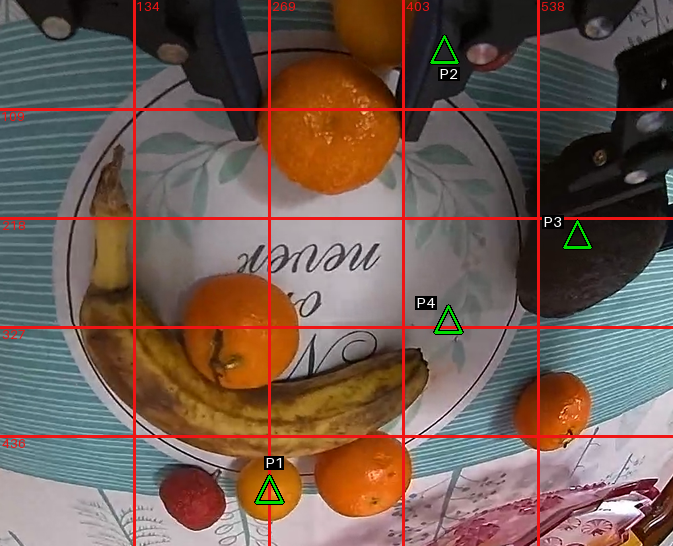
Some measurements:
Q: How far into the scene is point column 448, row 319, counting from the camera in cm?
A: approximately 17.2 cm
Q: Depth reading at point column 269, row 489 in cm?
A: approximately 16.1 cm
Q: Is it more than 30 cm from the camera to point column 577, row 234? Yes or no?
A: no
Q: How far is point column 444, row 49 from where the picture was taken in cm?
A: approximately 7.3 cm
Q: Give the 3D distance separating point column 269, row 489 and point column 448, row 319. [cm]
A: approximately 11.1 cm
